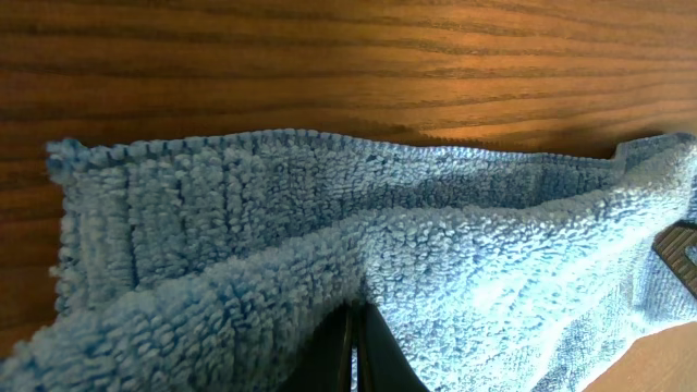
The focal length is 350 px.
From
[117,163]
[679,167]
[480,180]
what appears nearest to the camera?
[117,163]

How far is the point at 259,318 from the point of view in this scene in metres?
0.074

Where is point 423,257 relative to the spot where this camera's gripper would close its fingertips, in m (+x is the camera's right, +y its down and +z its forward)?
(0.020, -0.017, 0.001)

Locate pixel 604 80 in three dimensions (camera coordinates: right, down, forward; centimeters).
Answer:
(9.9, -4.5, 13.6)

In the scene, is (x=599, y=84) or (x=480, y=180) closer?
(x=480, y=180)

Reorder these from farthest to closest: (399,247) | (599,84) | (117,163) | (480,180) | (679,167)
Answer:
1. (679,167)
2. (599,84)
3. (480,180)
4. (399,247)
5. (117,163)

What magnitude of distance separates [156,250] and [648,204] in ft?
0.589

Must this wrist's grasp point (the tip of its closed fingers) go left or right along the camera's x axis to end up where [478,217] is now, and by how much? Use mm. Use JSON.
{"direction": "right", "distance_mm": 38}

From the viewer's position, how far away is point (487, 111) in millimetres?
107

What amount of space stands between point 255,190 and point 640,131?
0.593 feet

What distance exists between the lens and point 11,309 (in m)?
0.062

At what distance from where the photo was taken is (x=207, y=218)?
7.3 cm

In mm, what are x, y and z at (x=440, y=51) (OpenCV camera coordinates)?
(23, -38, 92)

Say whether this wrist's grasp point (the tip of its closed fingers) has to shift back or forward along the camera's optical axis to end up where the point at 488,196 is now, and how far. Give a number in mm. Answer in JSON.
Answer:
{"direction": "forward", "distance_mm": 23}

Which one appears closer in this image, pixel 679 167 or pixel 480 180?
pixel 480 180

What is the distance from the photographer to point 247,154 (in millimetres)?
73

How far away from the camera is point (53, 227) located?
0.061 metres

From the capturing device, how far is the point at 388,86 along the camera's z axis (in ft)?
0.284

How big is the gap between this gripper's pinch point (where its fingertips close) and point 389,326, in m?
0.013

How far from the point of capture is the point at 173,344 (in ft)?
0.216

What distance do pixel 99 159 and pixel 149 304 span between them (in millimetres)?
28

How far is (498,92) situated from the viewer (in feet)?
0.350

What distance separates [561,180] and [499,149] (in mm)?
40

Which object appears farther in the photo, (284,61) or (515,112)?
(515,112)

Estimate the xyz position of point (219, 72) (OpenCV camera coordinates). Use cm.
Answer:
(-2.5, -2.4, 6.7)

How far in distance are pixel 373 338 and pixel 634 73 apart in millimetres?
158
